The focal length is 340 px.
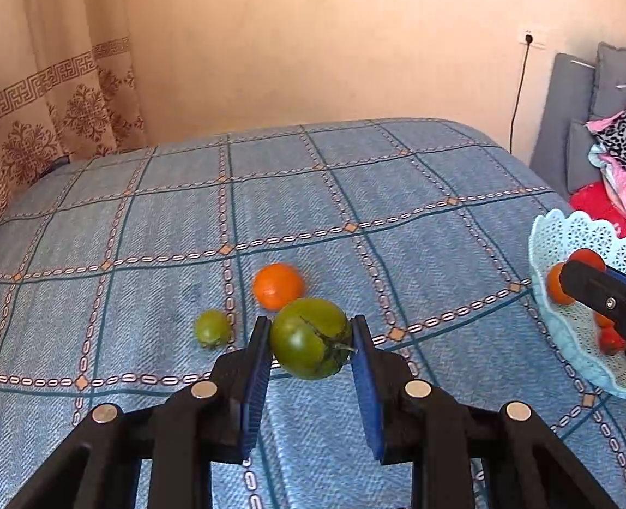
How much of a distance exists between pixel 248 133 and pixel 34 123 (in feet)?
1.403

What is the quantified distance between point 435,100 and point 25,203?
130.6cm

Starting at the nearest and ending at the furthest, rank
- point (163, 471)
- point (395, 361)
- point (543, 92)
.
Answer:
point (163, 471) → point (395, 361) → point (543, 92)

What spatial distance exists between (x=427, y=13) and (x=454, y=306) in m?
1.127

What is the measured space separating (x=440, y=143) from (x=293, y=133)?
0.778 ft

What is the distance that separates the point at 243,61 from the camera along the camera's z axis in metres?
0.952

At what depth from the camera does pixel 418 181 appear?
0.395 m

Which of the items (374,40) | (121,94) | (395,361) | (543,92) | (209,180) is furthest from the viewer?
(543,92)

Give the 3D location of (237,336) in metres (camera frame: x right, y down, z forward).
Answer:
(-0.058, 0.063, 0.250)

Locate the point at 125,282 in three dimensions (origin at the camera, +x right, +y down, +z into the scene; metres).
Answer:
(-0.175, 0.028, 0.278)

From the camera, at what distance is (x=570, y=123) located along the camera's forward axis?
1078 millimetres

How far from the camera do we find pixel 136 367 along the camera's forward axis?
8.53 inches

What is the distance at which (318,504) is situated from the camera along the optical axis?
0.161 meters

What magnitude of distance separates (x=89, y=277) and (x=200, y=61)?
0.925 meters

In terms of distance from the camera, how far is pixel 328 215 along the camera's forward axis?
1.160 feet

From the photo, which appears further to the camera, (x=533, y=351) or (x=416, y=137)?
(x=416, y=137)

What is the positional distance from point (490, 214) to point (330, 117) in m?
0.917

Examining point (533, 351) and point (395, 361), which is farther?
point (533, 351)

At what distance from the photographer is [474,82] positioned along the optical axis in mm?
1099

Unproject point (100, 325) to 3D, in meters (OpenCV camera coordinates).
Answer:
(-0.182, 0.063, 0.242)

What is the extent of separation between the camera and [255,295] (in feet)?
0.853

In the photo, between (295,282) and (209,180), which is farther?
(209,180)

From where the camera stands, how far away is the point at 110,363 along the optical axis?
0.220 meters
